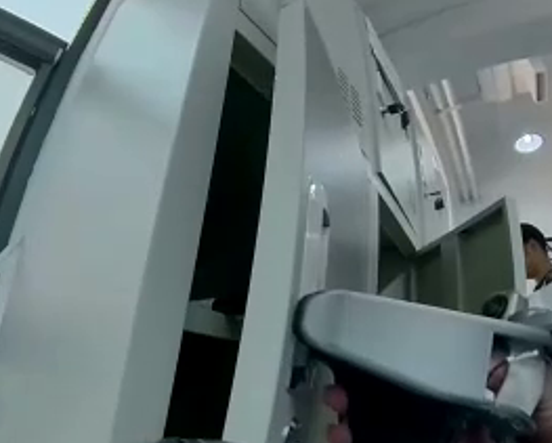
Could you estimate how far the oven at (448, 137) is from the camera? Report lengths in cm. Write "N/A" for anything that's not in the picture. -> N/A
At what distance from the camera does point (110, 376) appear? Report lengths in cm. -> 12.6
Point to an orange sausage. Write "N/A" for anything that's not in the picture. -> N/A
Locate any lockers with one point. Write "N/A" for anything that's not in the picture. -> (141, 179)
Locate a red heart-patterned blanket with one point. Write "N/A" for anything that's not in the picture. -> N/A
